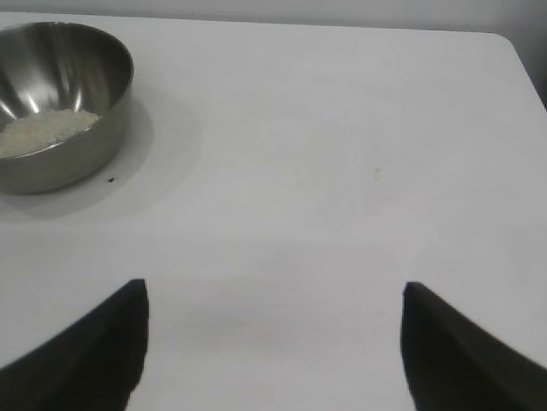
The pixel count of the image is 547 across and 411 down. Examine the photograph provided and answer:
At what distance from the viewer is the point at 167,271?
1.251 feet

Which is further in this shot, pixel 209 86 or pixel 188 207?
pixel 209 86

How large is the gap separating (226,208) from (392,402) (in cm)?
21.4

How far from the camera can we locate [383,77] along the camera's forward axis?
56.1 cm

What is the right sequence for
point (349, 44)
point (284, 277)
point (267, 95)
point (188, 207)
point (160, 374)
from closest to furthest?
1. point (160, 374)
2. point (284, 277)
3. point (188, 207)
4. point (267, 95)
5. point (349, 44)

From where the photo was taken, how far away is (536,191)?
1.445 feet

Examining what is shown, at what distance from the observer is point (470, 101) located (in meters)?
0.530

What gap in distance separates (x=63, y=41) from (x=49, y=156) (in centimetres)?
17.8

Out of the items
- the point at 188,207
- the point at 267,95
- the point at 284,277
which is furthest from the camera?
the point at 267,95

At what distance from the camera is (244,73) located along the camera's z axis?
56.5 cm

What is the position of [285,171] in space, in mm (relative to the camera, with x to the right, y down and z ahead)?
(13, -35, 457)

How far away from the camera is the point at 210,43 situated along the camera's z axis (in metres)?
0.609

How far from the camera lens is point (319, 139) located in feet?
1.598

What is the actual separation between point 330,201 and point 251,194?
0.077 m

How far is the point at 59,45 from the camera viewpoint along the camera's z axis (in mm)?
491

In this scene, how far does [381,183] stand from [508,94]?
22.8 centimetres

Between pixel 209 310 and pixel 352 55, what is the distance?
1.307 feet

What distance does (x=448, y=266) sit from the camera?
0.385 m

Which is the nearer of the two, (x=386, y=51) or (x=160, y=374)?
(x=160, y=374)

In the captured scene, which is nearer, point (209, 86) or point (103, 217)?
point (103, 217)

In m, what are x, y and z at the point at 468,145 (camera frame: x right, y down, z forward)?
(0.211, -0.065, 0.482)

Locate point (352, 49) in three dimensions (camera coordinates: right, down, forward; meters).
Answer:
(0.106, -0.211, 0.602)

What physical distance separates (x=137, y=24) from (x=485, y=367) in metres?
0.669
